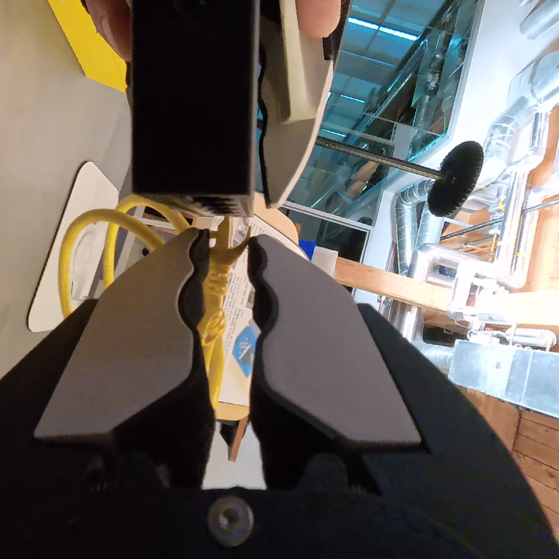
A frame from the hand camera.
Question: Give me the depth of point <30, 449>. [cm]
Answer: It's 5.6 cm away.

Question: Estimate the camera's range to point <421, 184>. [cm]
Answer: It's about 383.9 cm away.

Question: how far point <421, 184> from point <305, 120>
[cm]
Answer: Roughly 403.8 cm.

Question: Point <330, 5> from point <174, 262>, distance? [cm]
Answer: I get 9.3 cm.

